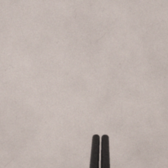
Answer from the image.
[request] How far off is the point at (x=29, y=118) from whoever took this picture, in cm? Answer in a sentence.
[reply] The range from the camera to the point at (x=29, y=118) is 27.0 centimeters.
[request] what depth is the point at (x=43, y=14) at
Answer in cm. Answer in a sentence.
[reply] The distance between the lens and the point at (x=43, y=14) is 24.6 centimeters.
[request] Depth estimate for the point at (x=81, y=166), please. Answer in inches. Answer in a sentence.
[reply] From where the picture was taken, the point at (x=81, y=166) is about 11.2 inches away.
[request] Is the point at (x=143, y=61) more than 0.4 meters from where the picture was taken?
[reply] No
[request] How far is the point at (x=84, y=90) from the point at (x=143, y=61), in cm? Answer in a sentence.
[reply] The vector from the point at (x=84, y=90) to the point at (x=143, y=61) has a length of 7.5 centimeters.
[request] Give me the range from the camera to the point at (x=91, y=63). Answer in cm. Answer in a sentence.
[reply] The z-distance from the camera to the point at (x=91, y=63) is 25.8 centimeters.
